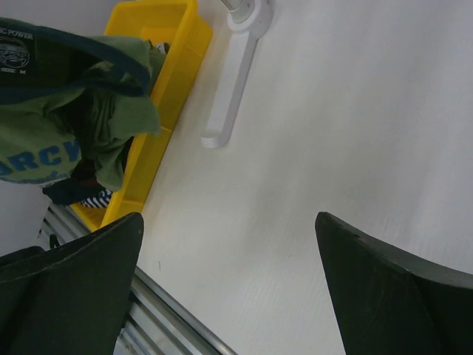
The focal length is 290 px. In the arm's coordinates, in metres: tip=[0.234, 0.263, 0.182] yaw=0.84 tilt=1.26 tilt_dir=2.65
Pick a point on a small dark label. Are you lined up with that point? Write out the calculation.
Small dark label: at (17, 44)
Where the gripper would land if lowered straight down: (335, 244)
Gap right in the image ≈ -0.190 m
Gap up in the image ≈ 0.167 m
Image right, in the arm's axes = (cos(yaw), sin(yaw)) = (cos(0.84), sin(0.84)) = (0.667, 0.745)
Image up, in the arm's axes = (-sin(yaw), cos(yaw)) = (-0.745, 0.667)
Move = gap right * image right + gap up * image up = -0.190 * (0.667, 0.745) + 0.167 * (-0.745, 0.667) = (-0.251, -0.030) m
Target = tip + move = (0.234, 0.263) + (-0.251, -0.030) = (-0.017, 0.233) m
Distance to move = sqrt((-0.251)^2 + (-0.030)^2) = 0.253 m
Lined up (within 0.02 m)? 0.253 >= 0.02, so no
